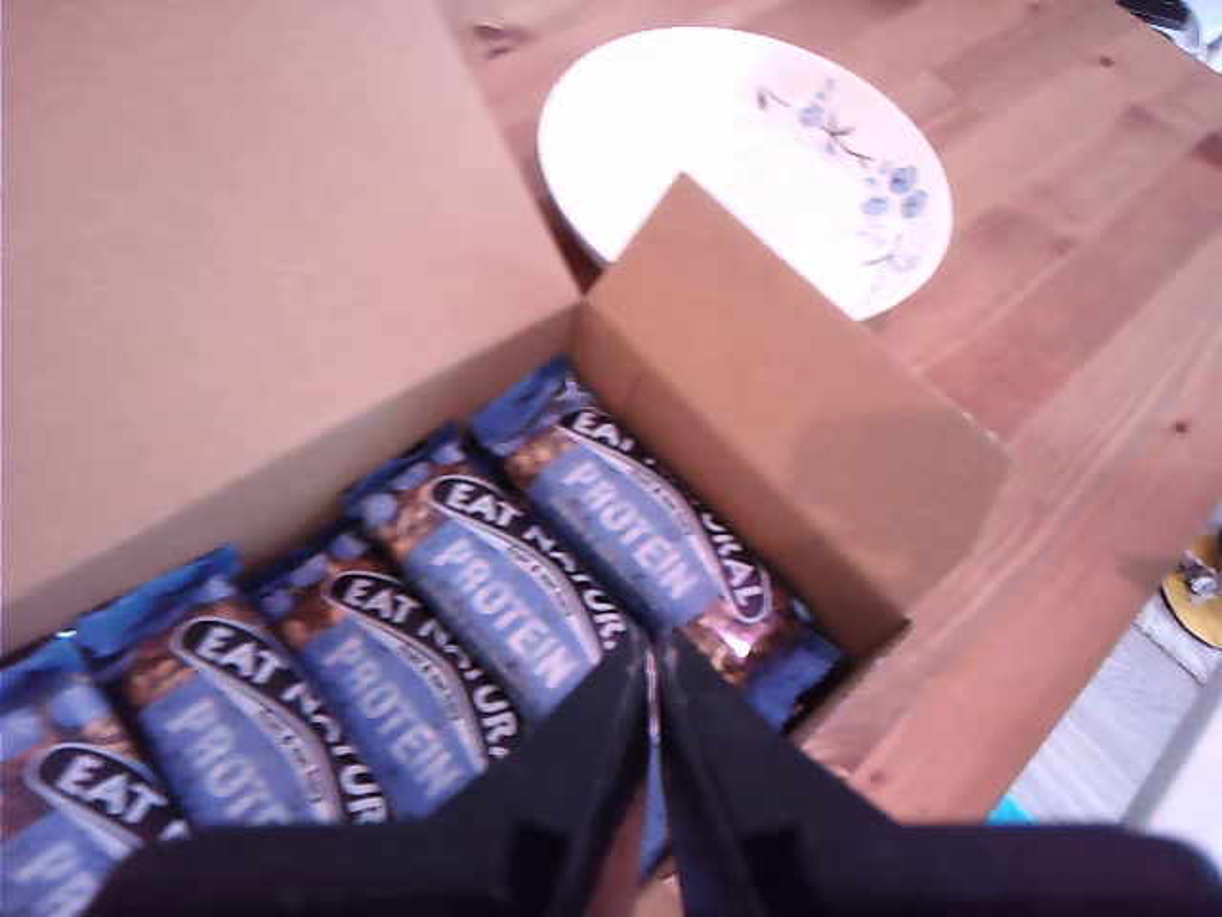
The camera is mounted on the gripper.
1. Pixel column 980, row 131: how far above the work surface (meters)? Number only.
0.000
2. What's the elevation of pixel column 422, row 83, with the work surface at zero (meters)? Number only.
0.127
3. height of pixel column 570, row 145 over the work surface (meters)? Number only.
0.026
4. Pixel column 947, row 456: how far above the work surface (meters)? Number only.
0.118
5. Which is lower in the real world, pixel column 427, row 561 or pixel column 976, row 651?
pixel column 976, row 651
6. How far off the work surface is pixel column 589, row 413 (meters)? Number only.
0.061
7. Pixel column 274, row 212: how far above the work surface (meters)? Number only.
0.118
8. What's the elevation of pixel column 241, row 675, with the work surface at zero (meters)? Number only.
0.060
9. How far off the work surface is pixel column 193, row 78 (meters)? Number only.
0.138
